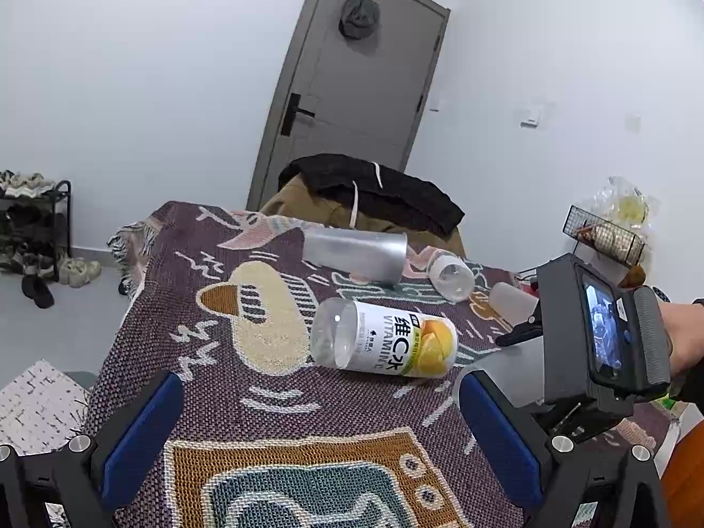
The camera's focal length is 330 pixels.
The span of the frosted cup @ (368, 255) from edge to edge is sixty-seven millimetres.
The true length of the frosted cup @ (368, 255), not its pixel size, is one hundred fifty-two millimetres.
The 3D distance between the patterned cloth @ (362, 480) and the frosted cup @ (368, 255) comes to three hundred forty-five millimetres.
